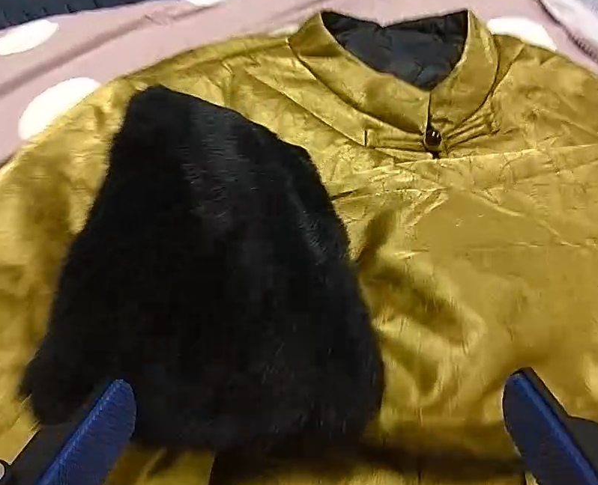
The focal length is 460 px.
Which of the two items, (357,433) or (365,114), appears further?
(365,114)

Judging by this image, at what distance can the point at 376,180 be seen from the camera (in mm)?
211

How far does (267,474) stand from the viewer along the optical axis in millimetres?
150

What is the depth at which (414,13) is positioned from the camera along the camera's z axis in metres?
0.37

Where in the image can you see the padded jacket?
(472,263)

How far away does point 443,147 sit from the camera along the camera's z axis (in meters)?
0.24

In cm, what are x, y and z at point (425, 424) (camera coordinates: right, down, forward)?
(4.2, 6.1, 14.0)

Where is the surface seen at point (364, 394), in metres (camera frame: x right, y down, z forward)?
(0.021, 0.049, 0.141)

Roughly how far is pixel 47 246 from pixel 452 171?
0.19 m

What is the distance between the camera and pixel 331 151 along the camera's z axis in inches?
9.29

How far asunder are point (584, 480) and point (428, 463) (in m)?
0.09

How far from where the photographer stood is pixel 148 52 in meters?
0.34

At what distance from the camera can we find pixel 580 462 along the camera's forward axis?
0.07 meters

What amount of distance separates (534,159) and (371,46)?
14.0cm

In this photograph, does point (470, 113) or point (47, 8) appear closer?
point (470, 113)

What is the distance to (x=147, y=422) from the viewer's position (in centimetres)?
13.4

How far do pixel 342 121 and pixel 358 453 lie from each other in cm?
17.4
